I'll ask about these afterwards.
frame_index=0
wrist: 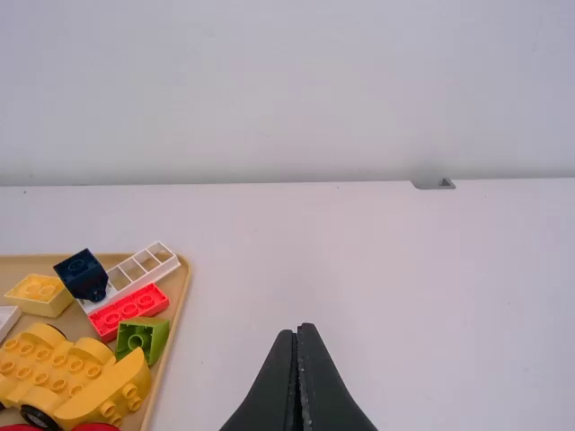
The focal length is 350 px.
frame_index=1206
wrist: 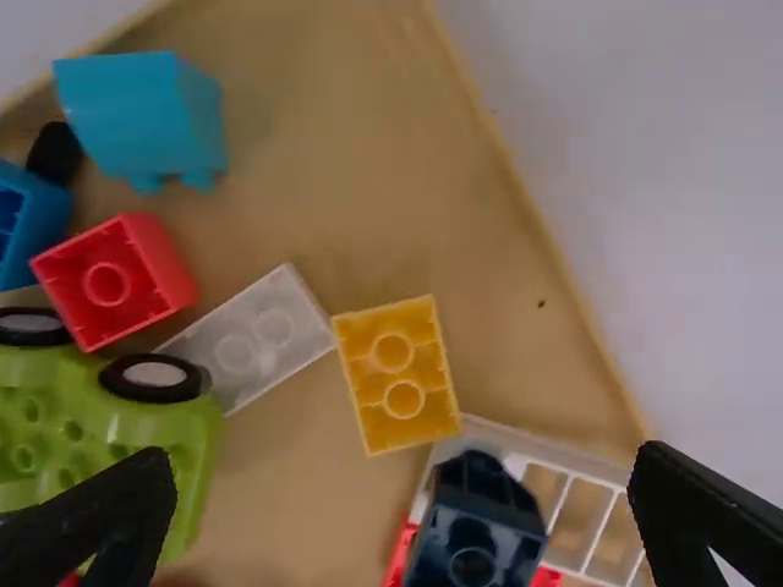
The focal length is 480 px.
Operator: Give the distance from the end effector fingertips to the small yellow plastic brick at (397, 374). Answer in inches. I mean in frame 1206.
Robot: 2.2
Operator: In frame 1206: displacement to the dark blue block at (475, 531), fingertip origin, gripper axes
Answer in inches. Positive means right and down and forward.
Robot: 0.8, 1.7, 0.7
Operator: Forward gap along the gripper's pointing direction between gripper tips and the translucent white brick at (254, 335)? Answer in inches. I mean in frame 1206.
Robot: 2.6
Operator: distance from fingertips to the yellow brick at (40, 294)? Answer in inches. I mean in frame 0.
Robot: 13.2
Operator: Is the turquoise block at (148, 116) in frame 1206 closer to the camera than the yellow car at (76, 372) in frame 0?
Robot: yep
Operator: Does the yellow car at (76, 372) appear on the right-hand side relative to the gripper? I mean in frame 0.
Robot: nope
